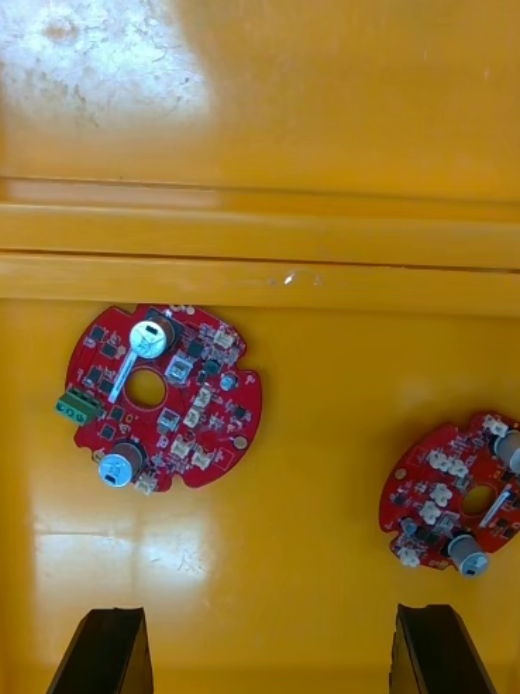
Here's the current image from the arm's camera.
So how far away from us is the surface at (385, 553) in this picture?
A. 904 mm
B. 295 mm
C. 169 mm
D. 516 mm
B
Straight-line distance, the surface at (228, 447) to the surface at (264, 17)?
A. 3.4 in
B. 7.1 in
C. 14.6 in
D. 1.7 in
B
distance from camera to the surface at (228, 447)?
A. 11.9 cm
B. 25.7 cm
B
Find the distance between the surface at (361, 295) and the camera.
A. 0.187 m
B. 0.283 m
A
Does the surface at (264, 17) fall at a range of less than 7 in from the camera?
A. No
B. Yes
A
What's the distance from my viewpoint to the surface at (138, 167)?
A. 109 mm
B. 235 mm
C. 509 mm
B
